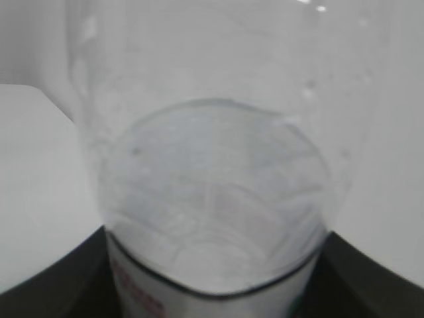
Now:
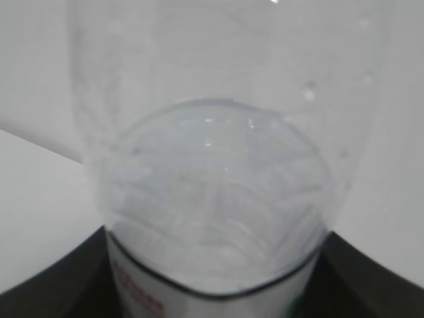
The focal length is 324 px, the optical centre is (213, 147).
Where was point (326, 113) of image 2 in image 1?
[397, 255]
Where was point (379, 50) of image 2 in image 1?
out of view
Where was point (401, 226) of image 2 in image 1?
out of view
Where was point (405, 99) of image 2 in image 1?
out of view
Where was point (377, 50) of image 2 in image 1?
out of view
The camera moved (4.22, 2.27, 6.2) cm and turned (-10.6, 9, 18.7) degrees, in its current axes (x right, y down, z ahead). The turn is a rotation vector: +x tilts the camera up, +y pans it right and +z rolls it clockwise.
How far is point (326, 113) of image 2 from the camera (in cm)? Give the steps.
In image 1: (397, 255)
Lens distortion: small
Corrected for the turn = (397, 255) rotated by (10.6, -9, -18.7) degrees = (344, 137)
Disparity in y = 137 - 113 = 24 px
Pixels from centre = 137 - 147 = -10 px
Depth = (focal length * move down - pixels from centre * move ahead) / disparity = (324 * 2.27 - (-10) * 6.2) / 24 = (735.48 - (-62)) / 24 = 797.48 / 24 = 33.2 cm
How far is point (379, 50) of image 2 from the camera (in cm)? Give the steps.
In image 1: out of view, so can't triangulate
Depth by eye: about 31.0 cm
